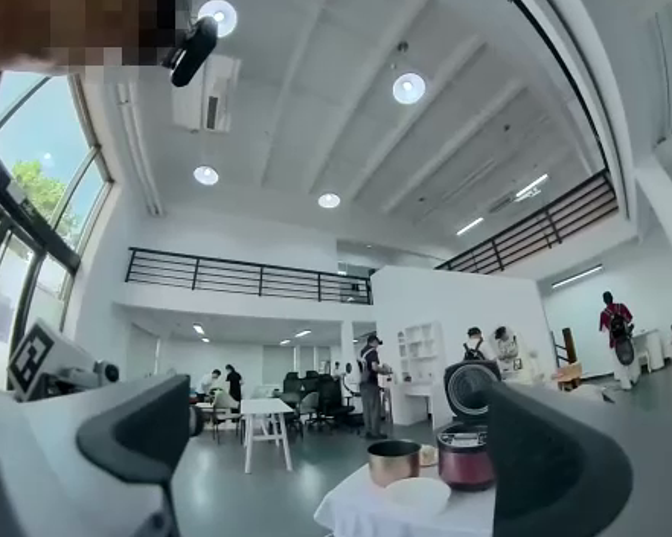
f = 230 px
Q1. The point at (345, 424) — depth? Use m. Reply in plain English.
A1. Looks like 4.06 m.

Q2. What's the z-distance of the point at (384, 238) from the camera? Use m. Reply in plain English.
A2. Roughly 7.75 m from the viewpoint.

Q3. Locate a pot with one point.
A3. (393, 461)

